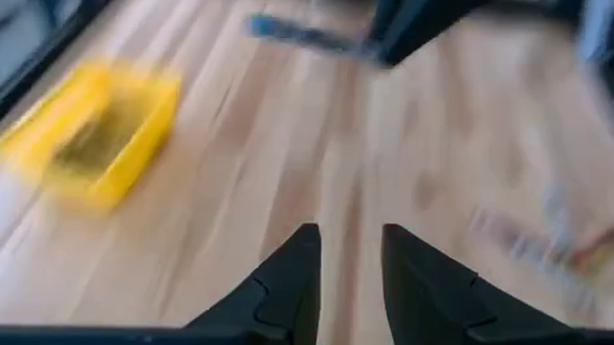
In this image, the depth of pixel (354, 263) is roughly 0.38 m.
From the viewpoint of this photo, pixel (499, 277) is 0.38 m away.
Comparing pixel (288, 141) with pixel (84, 177), the object at greater depth is pixel (288, 141).
Of the pair pixel (403, 162) and pixel (366, 265), the one farther out is pixel (403, 162).
A string stretched from pixel (499, 277) to pixel (422, 11) would measure 0.28 m.
The picture puts pixel (422, 11) at a depth of 0.18 m.
The estimated distance from pixel (366, 265) to pixel (403, 162) is 0.14 m.
